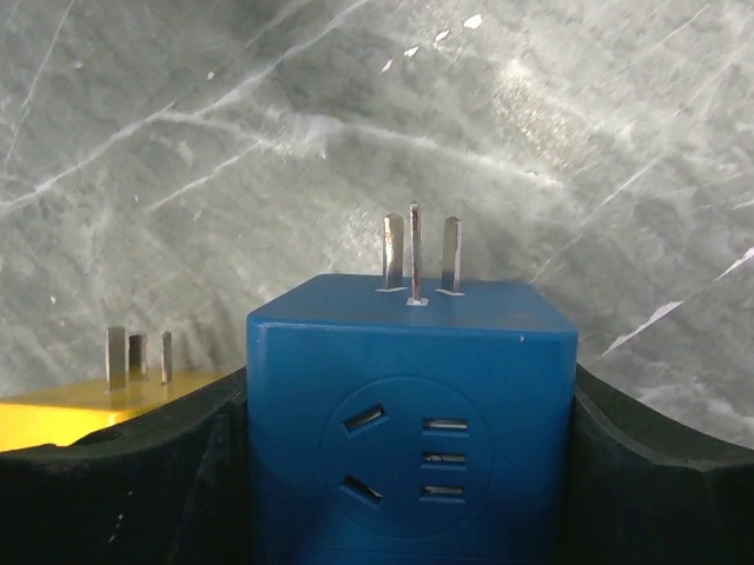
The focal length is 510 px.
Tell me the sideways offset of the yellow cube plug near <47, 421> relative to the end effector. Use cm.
Just about 10.7 cm to the left.
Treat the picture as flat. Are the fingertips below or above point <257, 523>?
In the picture, the fingertips are above point <257, 523>.
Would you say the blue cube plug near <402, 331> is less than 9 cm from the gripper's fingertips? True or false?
True
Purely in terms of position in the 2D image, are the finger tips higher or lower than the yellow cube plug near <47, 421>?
The finger tips are higher in the 2D image.
